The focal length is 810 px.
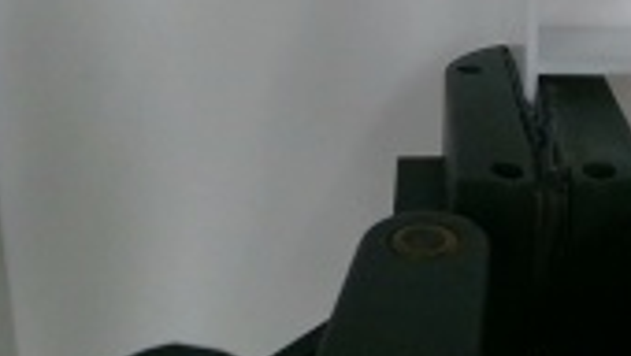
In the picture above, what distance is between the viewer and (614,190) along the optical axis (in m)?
0.080

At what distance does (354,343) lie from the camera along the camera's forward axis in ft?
0.210

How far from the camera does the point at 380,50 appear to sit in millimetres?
192

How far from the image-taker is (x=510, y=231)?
0.085 m

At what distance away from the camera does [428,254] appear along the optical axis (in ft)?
0.244

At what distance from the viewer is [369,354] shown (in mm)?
63

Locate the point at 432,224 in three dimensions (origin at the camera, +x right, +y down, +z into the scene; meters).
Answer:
(0.012, 0.004, 0.078)

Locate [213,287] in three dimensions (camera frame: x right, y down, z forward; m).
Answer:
(-0.025, 0.027, 0.214)

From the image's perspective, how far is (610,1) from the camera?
17.6 cm

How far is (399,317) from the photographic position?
0.218ft

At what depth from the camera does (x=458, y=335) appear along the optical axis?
64 mm
